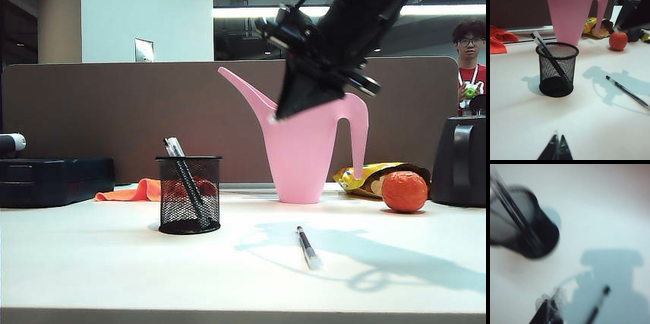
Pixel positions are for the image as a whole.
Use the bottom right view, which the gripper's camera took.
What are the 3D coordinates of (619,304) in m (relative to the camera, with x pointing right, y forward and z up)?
(0.068, 0.212, -0.083)

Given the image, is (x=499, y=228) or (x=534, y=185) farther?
(x=534, y=185)

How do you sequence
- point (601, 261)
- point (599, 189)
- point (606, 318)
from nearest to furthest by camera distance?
1. point (606, 318)
2. point (601, 261)
3. point (599, 189)

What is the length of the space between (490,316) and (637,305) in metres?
0.236

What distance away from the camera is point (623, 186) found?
0.278 meters

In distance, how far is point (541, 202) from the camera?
315 millimetres

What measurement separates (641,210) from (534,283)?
21.4cm

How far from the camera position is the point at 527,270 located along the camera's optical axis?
26.8 centimetres

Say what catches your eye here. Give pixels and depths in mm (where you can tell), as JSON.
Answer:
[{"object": "loose pen", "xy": [596, 306], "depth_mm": 219}, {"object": "basket", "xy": [514, 227]}]

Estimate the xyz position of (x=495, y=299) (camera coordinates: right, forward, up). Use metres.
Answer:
(-0.133, 0.265, -0.098)

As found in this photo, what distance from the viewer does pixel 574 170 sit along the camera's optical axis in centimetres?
32.4

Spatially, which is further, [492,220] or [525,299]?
[525,299]

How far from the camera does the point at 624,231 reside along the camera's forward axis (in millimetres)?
247

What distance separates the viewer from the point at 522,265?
0.274 metres

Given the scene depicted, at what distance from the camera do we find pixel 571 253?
25.7cm

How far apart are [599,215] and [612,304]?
144mm

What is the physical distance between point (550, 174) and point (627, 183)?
16.7cm

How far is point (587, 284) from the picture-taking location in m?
0.233
